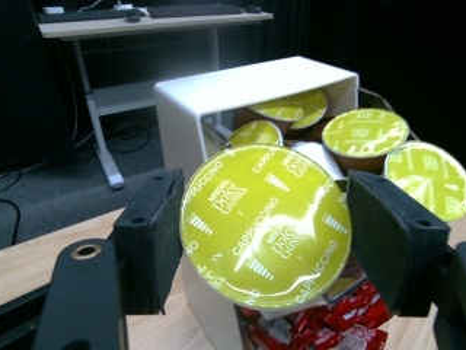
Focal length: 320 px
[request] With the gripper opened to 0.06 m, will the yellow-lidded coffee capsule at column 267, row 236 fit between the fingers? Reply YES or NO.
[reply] YES
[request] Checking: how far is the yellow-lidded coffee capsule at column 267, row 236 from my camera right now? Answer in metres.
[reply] approx. 0.081 m
